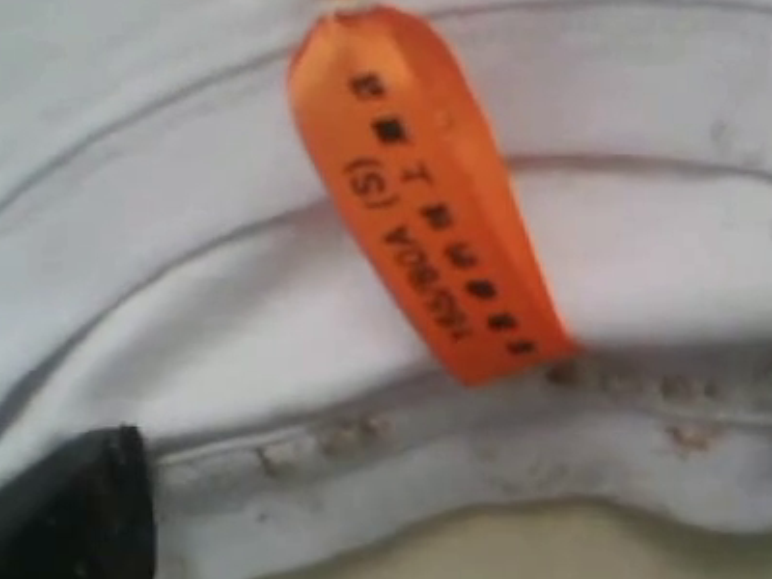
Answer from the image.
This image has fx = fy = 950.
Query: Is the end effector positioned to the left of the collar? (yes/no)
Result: Yes
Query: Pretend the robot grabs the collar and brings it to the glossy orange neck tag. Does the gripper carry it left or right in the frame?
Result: Left
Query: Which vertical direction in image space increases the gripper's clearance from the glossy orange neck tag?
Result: Down
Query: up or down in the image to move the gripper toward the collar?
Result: Up
